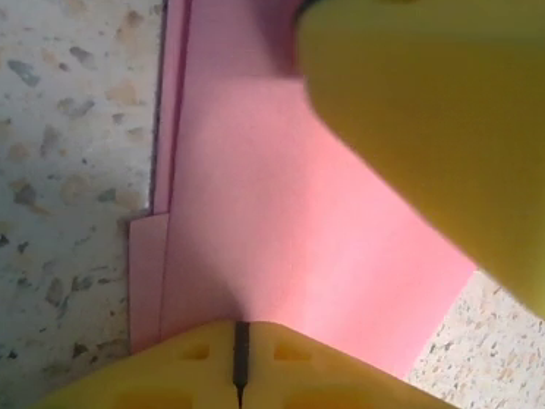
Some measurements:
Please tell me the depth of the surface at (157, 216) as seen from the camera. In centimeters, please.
8.0
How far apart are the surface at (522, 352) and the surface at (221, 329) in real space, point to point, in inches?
4.7
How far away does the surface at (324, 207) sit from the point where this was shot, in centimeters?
10.1
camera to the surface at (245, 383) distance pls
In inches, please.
2.9
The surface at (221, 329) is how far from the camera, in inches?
3.5
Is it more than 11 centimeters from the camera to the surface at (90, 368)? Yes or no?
No.
